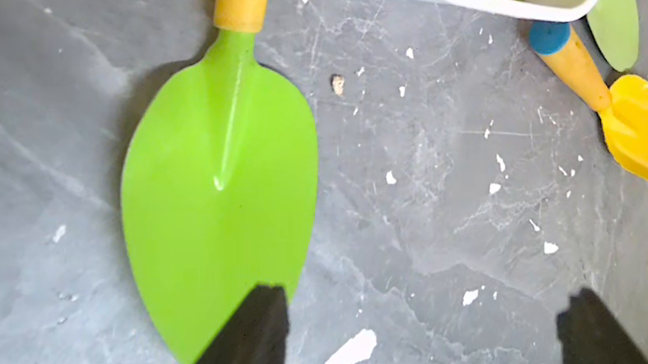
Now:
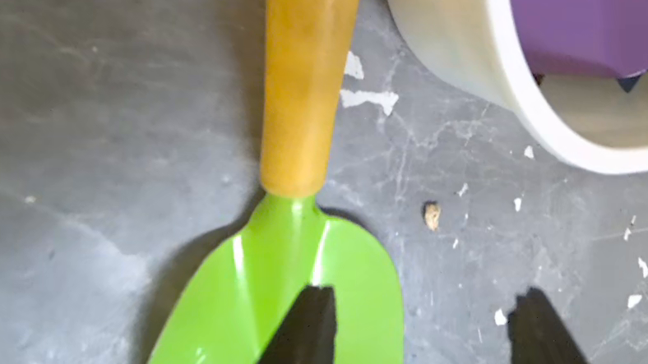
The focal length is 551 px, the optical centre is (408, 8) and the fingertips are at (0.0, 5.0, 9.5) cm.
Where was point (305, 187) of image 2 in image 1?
[248, 24]
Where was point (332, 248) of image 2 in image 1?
[263, 85]
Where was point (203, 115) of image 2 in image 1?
out of view
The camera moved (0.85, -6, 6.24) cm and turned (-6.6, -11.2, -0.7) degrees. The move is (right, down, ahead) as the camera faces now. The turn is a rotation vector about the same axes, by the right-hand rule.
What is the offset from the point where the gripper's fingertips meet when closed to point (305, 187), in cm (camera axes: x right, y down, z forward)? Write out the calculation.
In image 1: (248, 24)
Lens distortion: small
Corrected for the turn = (248, 24) rotated by (6.6, 11.2, 0.7) degrees = (360, -40)
Disparity in y = -40 - 187 = -227 px
Pixels from centre = -40 - 8 = -48 px
Depth = (focal length × move down - pixels from centre × move ahead) / disparity = (551 × (-6) - (-48) × 6.24) / (-227) = (-3306 - (-299.52)) / (-227) = -3006.48 / (-227) = 13.2 cm
Right of the camera ≈ -2.5 cm
Down from the camera ≈ 4.1 cm
From the fingertips = (right, down, depth) - fingertips = (-2.5, 4.1, 13.2) - (0.0, 5.0, 9.5) = (-2.5, -0.9, 3.7) cm
If I closed now, would that point be between the fingertips? no
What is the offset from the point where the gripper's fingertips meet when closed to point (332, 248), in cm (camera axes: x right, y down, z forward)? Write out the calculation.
In image 1: (263, 85)
Lens distortion: small
Corrected for the turn = (263, 85) rotated by (6.6, 11.2, 0.7) degrees = (374, 18)
Disparity in y = 18 - 248 = -230 px
Pixels from centre = 18 - 8 = 10 px
Depth = (focal length × move down - pixels from centre × move ahead) / disparity = (551 × (-6) - 10 × 6.24) / (-230) = (-3306 - 62.4) / (-230) = -3368.4 / (-230) = 14.6 cm
Right of the camera ≈ -2.0 cm
Down from the camera ≈ 6.0 cm
From the fingertips = (right, down, depth) - fingertips = (-2.0, 6.0, 14.6) - (0.0, 5.0, 9.5) = (-2.0, 1.0, 5.1) cm
If I closed now, would that point be between the fingertips? no
